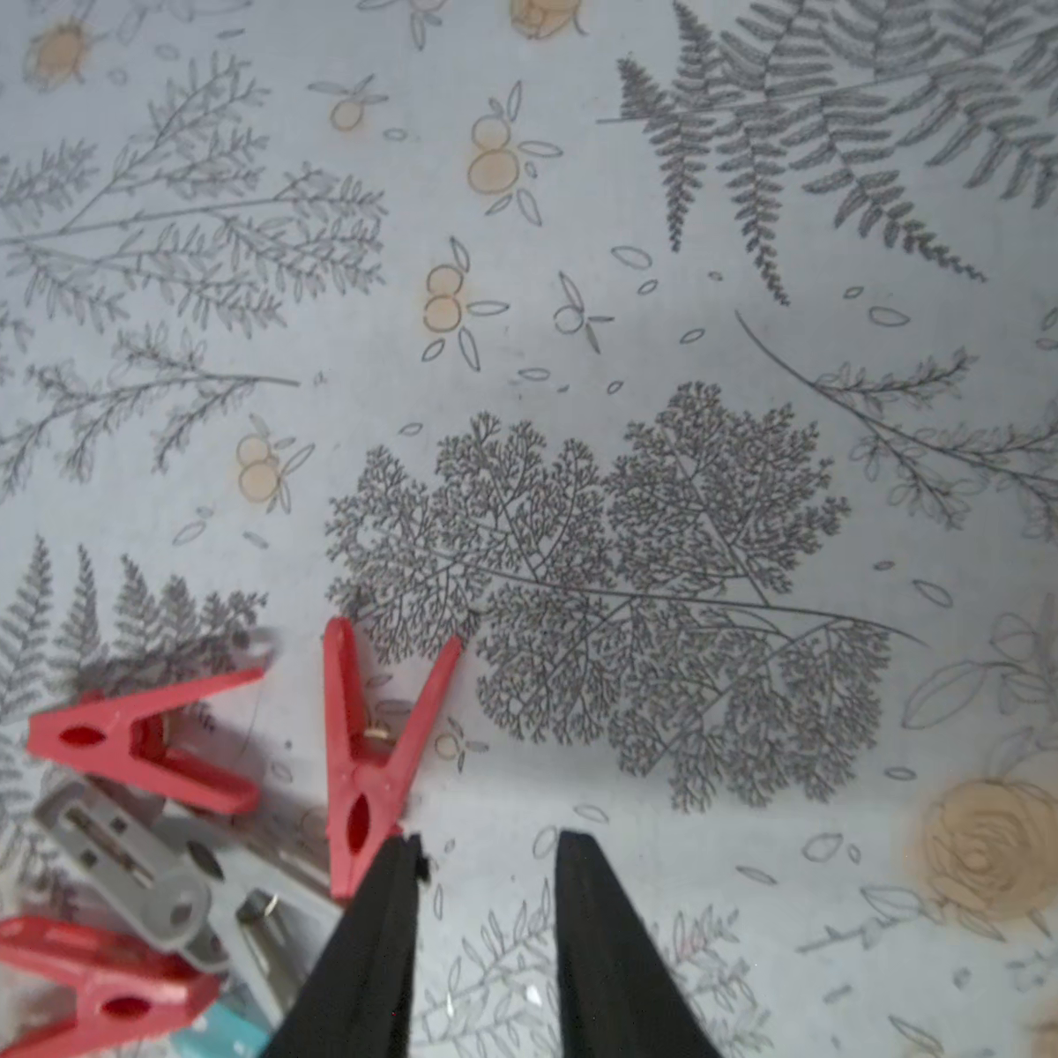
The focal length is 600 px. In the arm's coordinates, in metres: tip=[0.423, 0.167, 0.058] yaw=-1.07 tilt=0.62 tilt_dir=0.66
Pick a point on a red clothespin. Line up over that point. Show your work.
Red clothespin: at (372, 761)
Where the gripper would land: (511, 794)
Offset right in the picture ~ -0.030 m
Offset up in the picture ~ 0.008 m
Picture right, in the arm's axes = (cos(yaw), sin(yaw)) = (cos(-1.07), sin(-1.07)) = (0.480, -0.877)
Picture up, in the arm's axes = (-sin(yaw), cos(yaw)) = (0.877, 0.480)
Move = offset right * picture right + offset up * picture up = -0.030 * (0.480, -0.877) + 0.008 * (0.877, 0.480) = (-0.007, 0.030) m
Target = tip + move = (0.423, 0.167) + (-0.007, 0.030) = (0.416, 0.197) m
Distance to move = sqrt((-0.007)**2 + 0.030**2) = 0.031 m
Lined up before the move (within 0.02 m)? 0.031 >= 0.02, so no
